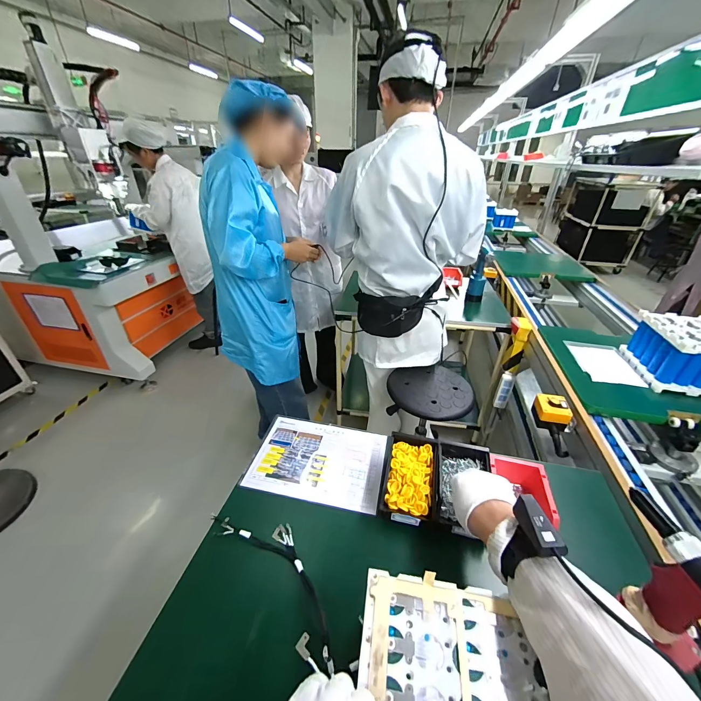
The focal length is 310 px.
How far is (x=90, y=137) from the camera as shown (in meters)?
1.969

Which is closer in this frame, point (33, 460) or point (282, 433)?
point (282, 433)

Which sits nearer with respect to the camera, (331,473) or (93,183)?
(331,473)

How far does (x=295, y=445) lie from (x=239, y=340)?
2.082ft

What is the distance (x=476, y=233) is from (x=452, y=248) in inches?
4.14

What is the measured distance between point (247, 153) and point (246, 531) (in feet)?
3.708

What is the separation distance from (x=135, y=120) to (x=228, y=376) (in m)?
1.601

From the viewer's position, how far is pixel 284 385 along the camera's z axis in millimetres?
1356

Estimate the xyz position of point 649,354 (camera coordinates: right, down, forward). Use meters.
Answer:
(0.910, 0.011, 0.944)

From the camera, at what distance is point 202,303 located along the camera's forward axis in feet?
7.654

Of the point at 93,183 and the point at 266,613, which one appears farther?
the point at 93,183

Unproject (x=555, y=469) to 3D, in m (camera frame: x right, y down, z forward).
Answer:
(0.514, 0.300, 0.780)

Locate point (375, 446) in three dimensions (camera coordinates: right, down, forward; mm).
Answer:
(62, 238, 767)

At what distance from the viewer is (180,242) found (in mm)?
2016

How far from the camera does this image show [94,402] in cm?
200.1

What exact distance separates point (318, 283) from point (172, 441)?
1.340 m

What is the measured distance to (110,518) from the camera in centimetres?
166.2

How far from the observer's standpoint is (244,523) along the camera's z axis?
0.598 m

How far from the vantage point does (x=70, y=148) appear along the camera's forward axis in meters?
1.976

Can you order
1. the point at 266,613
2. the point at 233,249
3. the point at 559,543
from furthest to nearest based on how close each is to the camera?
1. the point at 233,249
2. the point at 266,613
3. the point at 559,543

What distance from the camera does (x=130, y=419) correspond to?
1.953 m

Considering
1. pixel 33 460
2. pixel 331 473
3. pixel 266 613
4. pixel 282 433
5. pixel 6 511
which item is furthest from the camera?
pixel 33 460

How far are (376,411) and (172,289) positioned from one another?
1786mm
